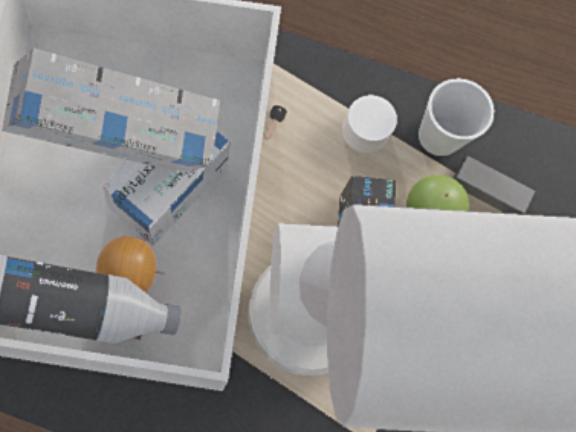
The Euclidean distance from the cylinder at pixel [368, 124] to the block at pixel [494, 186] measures sixteen centimetres.
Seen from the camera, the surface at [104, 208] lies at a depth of ninety-two centimetres.
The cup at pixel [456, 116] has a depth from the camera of ninety-nine centimetres.
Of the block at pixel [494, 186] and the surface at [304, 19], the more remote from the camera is the surface at [304, 19].
